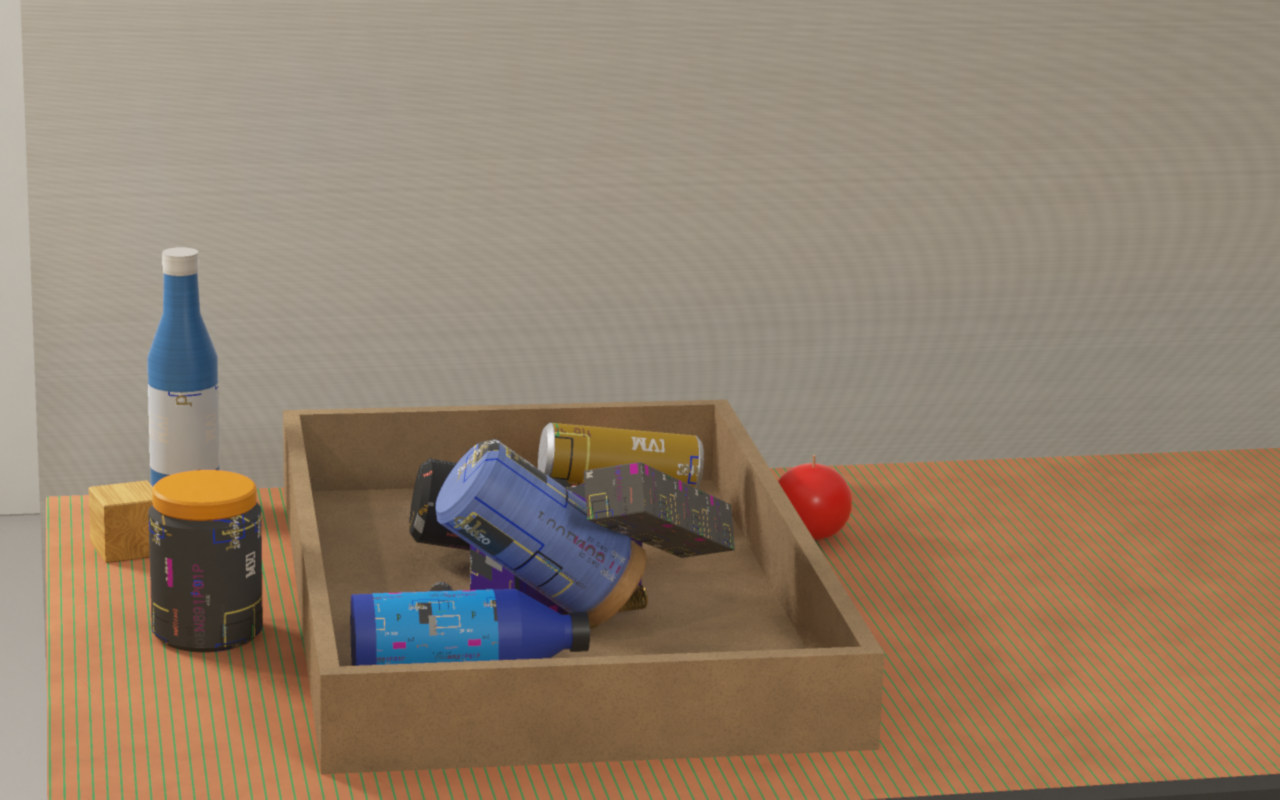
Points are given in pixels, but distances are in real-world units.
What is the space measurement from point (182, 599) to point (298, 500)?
166mm

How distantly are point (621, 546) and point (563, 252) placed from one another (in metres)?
0.81

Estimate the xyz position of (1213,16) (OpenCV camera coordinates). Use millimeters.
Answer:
(596, -398, 3008)

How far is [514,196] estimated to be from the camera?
9.583ft

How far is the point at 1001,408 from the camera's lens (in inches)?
121.89

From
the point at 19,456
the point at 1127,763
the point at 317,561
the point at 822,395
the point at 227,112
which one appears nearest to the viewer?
the point at 1127,763

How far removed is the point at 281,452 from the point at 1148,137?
0.96 meters

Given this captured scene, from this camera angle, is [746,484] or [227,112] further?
[227,112]

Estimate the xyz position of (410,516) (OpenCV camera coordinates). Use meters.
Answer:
(-0.191, 0.097, 2.409)

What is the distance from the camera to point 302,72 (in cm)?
284.1

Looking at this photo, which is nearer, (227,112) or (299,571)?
(299,571)

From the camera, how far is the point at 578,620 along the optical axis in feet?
7.13

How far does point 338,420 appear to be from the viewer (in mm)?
2559

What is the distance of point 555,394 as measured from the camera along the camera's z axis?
9.820ft

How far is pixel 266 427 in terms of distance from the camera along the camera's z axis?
9.657 ft

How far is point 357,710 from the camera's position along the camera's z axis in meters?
2.01

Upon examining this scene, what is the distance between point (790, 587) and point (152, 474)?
0.59 metres
